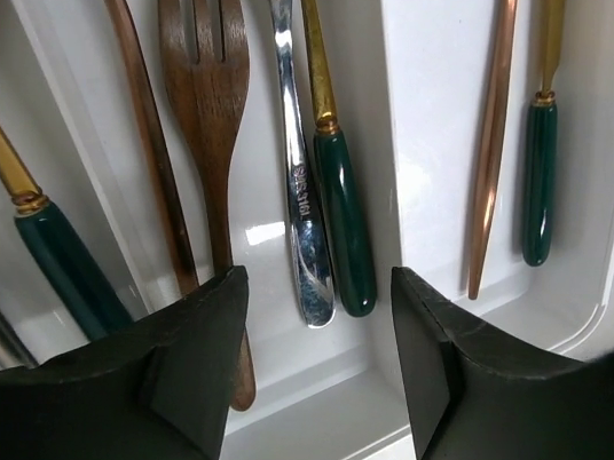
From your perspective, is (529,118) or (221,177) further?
(529,118)

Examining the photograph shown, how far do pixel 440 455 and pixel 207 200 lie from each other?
100mm

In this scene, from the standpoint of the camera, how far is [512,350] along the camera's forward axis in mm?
74

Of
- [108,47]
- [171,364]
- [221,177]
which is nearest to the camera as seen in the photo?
[171,364]

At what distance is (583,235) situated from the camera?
0.197 m

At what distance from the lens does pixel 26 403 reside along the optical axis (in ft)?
0.159

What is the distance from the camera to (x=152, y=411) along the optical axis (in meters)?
0.077

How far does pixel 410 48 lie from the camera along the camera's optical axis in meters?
0.154

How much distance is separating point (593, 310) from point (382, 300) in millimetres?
109

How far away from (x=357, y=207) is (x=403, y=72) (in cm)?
5.1

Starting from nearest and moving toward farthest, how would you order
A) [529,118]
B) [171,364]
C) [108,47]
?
[171,364], [108,47], [529,118]

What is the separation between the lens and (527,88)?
18.0cm

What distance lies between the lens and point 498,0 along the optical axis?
159 millimetres

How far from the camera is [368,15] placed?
12.1cm

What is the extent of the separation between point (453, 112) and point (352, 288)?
0.079 meters

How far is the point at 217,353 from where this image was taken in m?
0.115

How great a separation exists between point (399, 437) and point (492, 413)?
14.4 centimetres

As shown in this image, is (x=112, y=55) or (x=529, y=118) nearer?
(x=112, y=55)

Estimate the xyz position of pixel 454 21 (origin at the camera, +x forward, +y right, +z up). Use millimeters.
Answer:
(156, 53, 75)

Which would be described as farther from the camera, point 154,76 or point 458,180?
point 458,180

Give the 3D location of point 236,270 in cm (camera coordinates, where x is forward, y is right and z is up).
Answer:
(14.4, -2.2, -1.3)

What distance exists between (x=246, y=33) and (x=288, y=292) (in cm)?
9.5

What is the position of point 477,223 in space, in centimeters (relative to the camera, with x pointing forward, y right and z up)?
(19.7, 7.7, 0.3)
